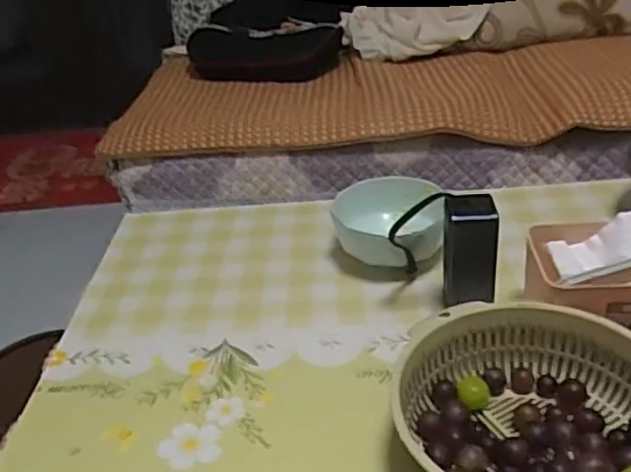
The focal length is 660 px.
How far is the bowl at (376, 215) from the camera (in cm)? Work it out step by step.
Edge pixels: (332, 221), (444, 221)
True span ≈ 13.6 cm
Span in pixels = 444 − 332 = 112 px
Depth = focal length × true span ÷ span in pixels = 660 × 13.6 ÷ 112 = 80.1 cm
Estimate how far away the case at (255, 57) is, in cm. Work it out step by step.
Edge pixels: (187, 55), (339, 54)
True span ≈ 37.2 cm
Span in pixels = √((339 − 187)² + (55 − 54)²) = 152 px
Depth = focal length × true span ÷ span in pixels = 660 × 37.2 ÷ 152 = 161.5 cm
